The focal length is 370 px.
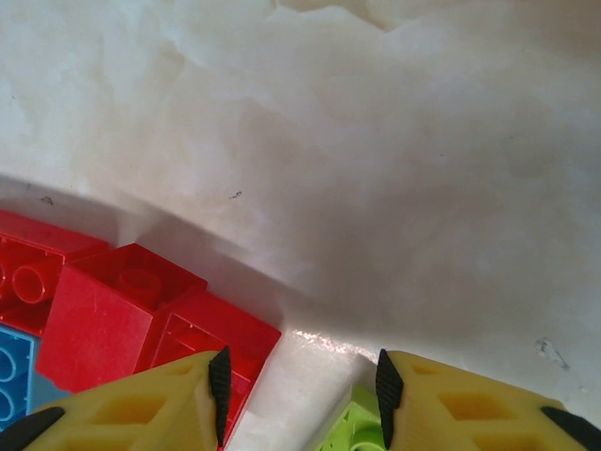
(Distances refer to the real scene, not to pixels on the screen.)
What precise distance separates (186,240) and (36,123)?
7.3 centimetres

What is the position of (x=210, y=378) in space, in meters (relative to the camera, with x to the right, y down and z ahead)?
(-0.019, 0.032, 0.078)

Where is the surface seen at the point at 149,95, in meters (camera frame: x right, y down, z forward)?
(-0.051, -0.045, 0.124)

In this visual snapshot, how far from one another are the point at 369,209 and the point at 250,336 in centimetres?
5.4

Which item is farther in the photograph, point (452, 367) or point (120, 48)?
point (120, 48)

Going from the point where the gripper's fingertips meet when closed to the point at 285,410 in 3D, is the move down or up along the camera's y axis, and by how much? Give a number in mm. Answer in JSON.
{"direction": "down", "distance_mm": 29}

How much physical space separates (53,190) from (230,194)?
72 mm

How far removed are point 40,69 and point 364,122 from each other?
118 millimetres

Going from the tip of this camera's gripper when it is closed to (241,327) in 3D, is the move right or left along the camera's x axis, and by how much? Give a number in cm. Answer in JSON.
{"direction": "left", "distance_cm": 1.9}

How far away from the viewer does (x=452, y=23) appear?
0.331 ft

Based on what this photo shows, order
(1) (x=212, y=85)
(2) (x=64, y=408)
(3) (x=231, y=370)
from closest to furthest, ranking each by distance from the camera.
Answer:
(2) (x=64, y=408) < (3) (x=231, y=370) < (1) (x=212, y=85)

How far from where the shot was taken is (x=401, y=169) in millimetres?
110

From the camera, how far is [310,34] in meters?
0.110

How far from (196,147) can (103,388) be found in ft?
0.258

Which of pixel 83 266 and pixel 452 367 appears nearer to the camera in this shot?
pixel 452 367

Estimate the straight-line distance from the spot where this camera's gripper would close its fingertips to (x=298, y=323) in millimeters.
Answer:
32

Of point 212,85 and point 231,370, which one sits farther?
point 212,85

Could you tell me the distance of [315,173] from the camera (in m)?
0.116

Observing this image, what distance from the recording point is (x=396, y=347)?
11.8 centimetres

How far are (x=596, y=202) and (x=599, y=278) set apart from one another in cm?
2.2

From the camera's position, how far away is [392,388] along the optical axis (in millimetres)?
79

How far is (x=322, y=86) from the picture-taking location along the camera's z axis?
0.111m

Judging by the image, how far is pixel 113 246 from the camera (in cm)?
13.6

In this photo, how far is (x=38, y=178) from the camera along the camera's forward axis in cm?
13.9

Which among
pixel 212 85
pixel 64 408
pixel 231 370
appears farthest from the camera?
pixel 212 85

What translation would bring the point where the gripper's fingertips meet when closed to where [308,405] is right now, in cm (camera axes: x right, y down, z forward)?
(0.2, 2.6, 3.5)

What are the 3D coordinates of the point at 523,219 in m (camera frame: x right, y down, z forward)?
(0.064, -0.003, 0.105)
